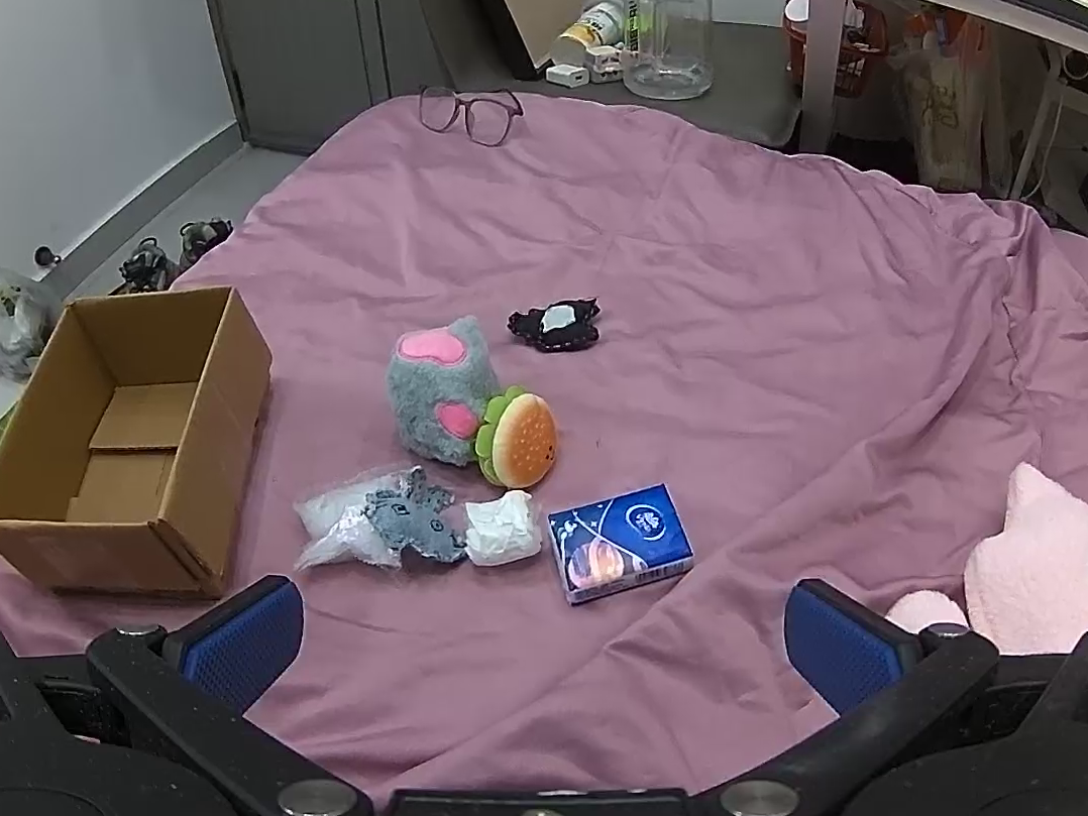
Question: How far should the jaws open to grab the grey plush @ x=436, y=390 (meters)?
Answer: About 0.068 meters.

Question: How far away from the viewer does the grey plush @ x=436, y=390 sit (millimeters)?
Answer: About 452 millimeters.

